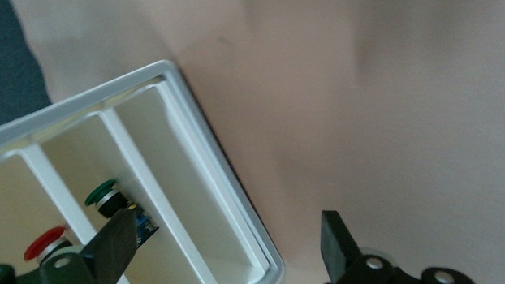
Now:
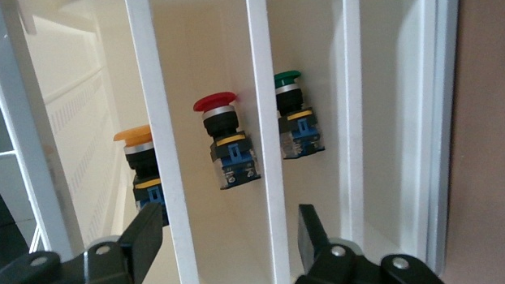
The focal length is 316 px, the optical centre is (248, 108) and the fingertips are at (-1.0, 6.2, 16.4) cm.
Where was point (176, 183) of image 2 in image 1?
out of view
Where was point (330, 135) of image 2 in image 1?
[155, 215]
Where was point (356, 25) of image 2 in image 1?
[124, 135]
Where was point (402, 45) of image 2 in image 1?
[172, 128]
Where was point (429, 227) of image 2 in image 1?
[259, 243]
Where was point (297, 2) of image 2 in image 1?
[83, 134]
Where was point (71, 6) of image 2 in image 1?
out of view
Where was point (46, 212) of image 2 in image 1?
out of view
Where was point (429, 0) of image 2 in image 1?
[170, 97]
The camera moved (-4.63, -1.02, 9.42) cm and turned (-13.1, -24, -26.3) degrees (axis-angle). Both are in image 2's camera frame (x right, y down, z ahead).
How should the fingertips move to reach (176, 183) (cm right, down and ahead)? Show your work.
Match in image 1: out of view, so can't triangulate
Depth ≈ 18.6 cm
Right of the camera = (x − centre x) × depth / focal length = (176 − 248) × 18.6 / 316 = -4.2 cm
Down from the camera = (y − centre y) × depth / focal length = (183 − 108) × 18.6 / 316 = 4.4 cm
Offset = (right, down, depth) − fingertips = (-4.2, 4.4, 18.6) − (-1.0, 6.2, 16.4) = (-3.2, -1.8, 2.2) cm
If I closed now, would that point be between the fingertips? no
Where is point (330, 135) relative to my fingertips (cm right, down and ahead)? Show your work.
Match in image 1: (155, 215)
Lens distortion: small
With the camera's turn undone = (155, 215) rotated by (13.1, 24, 26.3) degrees = (269, 119)
Shift in x = 269 − 330 = -61 px
Pixels from centre = 269 − 248 = 21 px
Depth = (focal length × move right − pixels from centre × move ahead) / shift = (316 × (-4.63) − 21 × 9.42) / (-61) = (-1463.08 − 197.82) / (-61) = -1660.9 / (-61) = 27.2 cm
Right of the camera = (x − centre x) × depth / focal length = (330 − 248) × 27.2 / 316 = 7.1 cm
Down from the camera = (y − centre y) × depth / focal length = (135 − 108) × 27.2 / 316 = 2.3 cm
Offset = (right, down, depth) − fingertips = (7.1, 2.3, 27.2) − (-1.0, 6.2, 16.4) = (8.1, -3.9, 10.8) cm
If I closed now, would that point be between the fingertips? no
